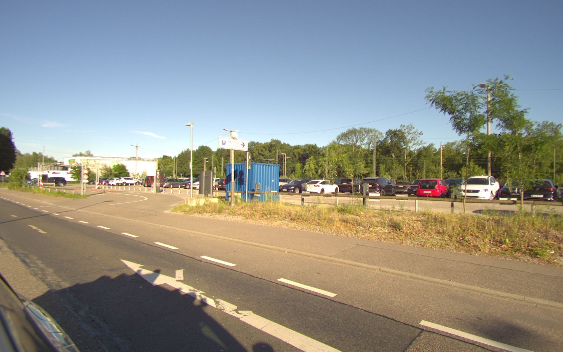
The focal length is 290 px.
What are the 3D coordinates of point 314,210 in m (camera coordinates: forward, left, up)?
(10.51, -1.35, -1.23)

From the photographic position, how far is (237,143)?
13.7 meters

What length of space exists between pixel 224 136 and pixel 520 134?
33.9ft

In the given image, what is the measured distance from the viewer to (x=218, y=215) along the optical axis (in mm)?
11859

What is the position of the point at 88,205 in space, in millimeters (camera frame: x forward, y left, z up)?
(18127, 11659, -1839)

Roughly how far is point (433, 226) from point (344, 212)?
2.86 metres

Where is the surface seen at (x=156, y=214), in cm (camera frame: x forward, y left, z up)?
(1310, 542, -172)

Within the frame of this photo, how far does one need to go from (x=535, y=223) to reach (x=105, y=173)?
86.8 m

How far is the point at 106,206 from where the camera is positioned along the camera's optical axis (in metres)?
17.5

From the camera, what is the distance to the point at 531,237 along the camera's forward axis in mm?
6257

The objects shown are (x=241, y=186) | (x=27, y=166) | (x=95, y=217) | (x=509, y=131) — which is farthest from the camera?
(x=27, y=166)

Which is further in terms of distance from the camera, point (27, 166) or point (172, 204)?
point (27, 166)

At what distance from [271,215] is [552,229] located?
783cm

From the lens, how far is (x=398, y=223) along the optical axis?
8.01 meters

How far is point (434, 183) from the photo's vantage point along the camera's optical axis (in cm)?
2077

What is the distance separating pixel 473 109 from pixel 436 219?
3.50 metres

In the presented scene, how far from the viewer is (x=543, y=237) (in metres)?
6.30

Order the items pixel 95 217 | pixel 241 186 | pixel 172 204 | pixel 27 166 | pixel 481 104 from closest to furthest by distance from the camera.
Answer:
1. pixel 481 104
2. pixel 95 217
3. pixel 241 186
4. pixel 172 204
5. pixel 27 166

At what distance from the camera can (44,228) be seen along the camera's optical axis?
8.77 metres

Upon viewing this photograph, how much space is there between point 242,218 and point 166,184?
3613cm

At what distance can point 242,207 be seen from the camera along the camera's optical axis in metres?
12.6

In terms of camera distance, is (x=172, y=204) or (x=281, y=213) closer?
(x=281, y=213)

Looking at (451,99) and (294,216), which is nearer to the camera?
(451,99)
